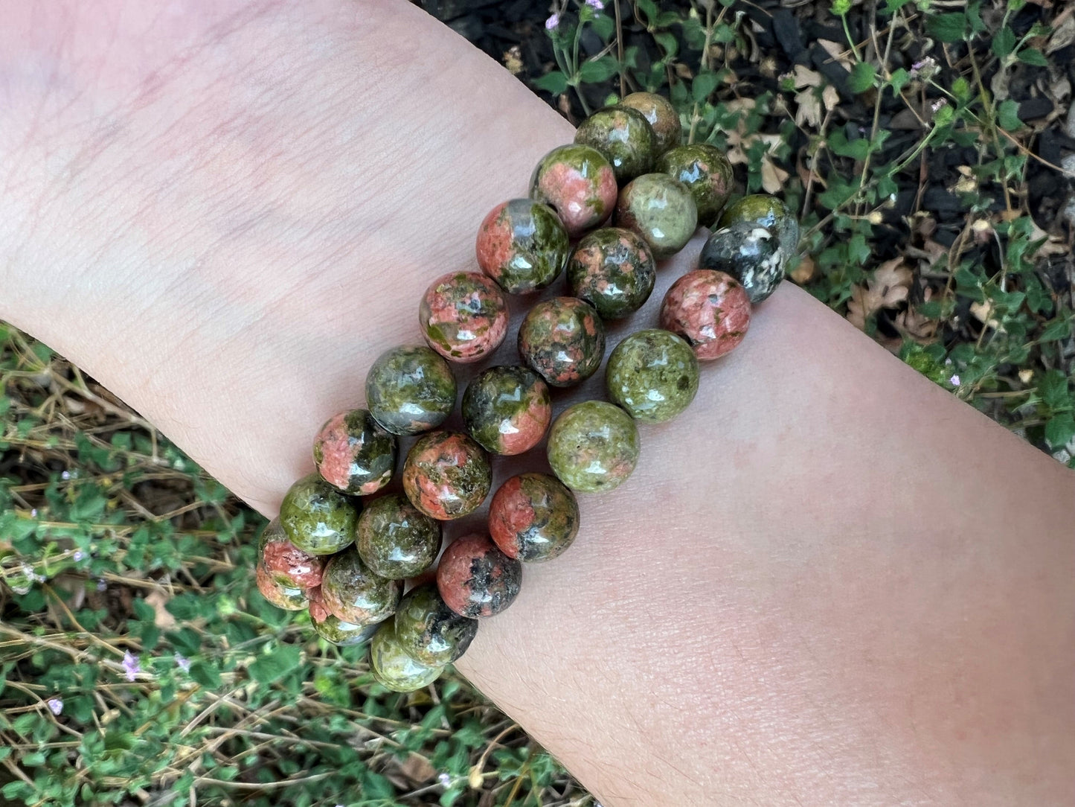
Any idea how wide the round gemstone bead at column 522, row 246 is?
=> About 1.0 centimetres.
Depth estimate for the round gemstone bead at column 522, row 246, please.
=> About 11.9 centimetres.
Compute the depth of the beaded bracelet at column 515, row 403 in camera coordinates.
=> About 11.7 centimetres.
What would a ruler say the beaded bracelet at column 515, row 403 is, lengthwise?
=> About 6.8 centimetres.
